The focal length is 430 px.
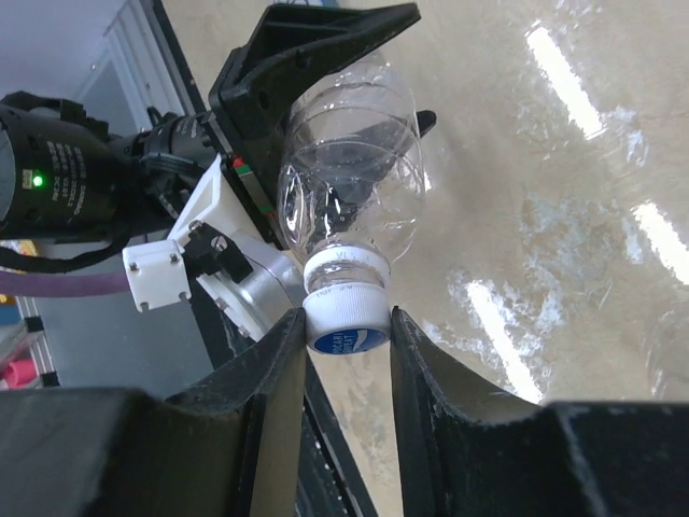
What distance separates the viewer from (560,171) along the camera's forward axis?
1.055 feet

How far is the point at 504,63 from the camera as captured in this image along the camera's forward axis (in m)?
0.339

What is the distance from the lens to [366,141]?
0.575 feet

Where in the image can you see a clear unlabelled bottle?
(350, 178)

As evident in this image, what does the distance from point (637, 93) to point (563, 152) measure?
59mm

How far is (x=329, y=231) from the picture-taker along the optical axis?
16.4cm

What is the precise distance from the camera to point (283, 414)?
0.301 feet

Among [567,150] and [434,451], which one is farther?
[567,150]

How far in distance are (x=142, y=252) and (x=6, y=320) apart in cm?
86.9

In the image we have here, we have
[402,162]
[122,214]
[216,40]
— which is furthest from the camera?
[216,40]

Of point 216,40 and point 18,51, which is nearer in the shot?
point 216,40

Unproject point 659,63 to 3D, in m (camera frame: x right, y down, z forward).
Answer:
(0.209, -0.138, 0.286)

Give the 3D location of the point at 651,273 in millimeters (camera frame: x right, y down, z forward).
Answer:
(210, 6, 294)

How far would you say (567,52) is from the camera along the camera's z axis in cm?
31.4

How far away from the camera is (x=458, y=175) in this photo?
0.363m

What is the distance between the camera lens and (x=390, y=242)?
17.5 cm

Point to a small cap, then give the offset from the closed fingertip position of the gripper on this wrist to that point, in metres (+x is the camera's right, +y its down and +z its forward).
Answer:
(346,325), offset (-0.001, 0.001, -0.018)

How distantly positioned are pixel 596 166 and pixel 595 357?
0.465 ft

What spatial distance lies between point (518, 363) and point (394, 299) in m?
0.121
